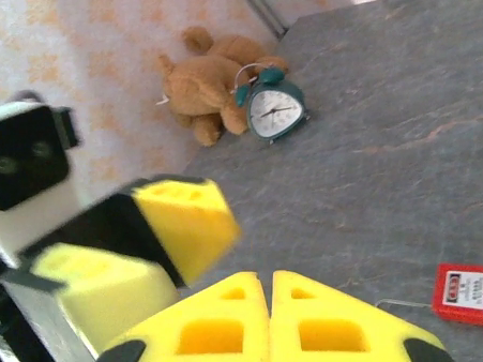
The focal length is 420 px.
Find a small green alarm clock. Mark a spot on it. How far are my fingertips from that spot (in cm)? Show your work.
Where the fingertips would meet: pixel (273, 293), depth ~ 9.3 cm
Small green alarm clock: pixel (275, 104), depth ~ 60.2 cm
Ahead = object depth - fingertip depth = 60.2 - 9.3 = 50.9 cm
Right of the fingertips ~ 0.5 cm
Down from the fingertips ~ -8.0 cm
Total distance = sqrt(ahead**2 + right**2 + down**2) = sqrt(50.9**2 + 0.5**2 + (-8.0)**2) = 51.5 cm
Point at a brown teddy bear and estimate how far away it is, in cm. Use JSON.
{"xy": [199, 83], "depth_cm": 67.7}
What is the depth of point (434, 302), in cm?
31.5
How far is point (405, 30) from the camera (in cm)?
61.4
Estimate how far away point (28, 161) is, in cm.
19.3
